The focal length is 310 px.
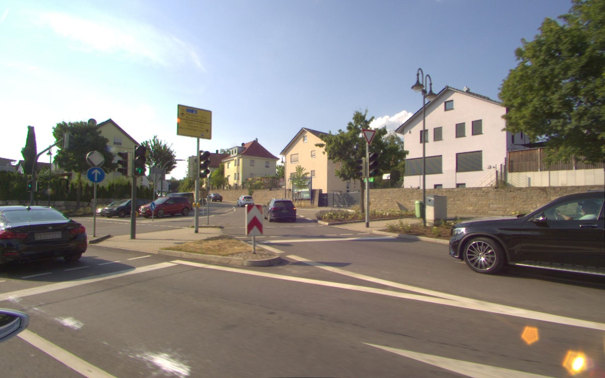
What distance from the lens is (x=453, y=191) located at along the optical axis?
1034 inches

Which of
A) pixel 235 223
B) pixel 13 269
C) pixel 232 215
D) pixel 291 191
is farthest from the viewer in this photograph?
pixel 291 191

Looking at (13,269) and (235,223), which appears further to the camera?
(235,223)

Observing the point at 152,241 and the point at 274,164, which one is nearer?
the point at 152,241

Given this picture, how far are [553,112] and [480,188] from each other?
1595 cm

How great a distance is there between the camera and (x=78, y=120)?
34.1 metres

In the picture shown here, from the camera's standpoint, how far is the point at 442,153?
31855 mm

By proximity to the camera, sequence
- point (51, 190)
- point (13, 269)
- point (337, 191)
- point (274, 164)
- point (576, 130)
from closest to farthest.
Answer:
1. point (13, 269)
2. point (576, 130)
3. point (51, 190)
4. point (337, 191)
5. point (274, 164)

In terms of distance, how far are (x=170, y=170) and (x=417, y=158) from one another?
3428cm

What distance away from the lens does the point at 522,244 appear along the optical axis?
567 centimetres

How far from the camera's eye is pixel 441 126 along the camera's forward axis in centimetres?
3195

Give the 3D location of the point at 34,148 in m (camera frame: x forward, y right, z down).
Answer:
(51.36, -44.61, -7.33)

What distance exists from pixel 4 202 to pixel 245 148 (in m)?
41.9

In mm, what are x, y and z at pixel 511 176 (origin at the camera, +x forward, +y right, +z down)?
(25308, 17097, -1468)

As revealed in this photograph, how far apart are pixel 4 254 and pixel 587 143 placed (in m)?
16.1

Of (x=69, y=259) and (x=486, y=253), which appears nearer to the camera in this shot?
(x=486, y=253)

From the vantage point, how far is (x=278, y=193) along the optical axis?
4651cm

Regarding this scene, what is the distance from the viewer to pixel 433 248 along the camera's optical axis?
30.0 feet

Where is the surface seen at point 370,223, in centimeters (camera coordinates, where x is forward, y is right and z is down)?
(1679, 368, 149)

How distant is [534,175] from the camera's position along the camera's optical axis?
24.2 metres

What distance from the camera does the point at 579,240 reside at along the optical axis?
5113 millimetres

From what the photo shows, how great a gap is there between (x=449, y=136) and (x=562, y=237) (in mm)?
28802

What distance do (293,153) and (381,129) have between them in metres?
30.0
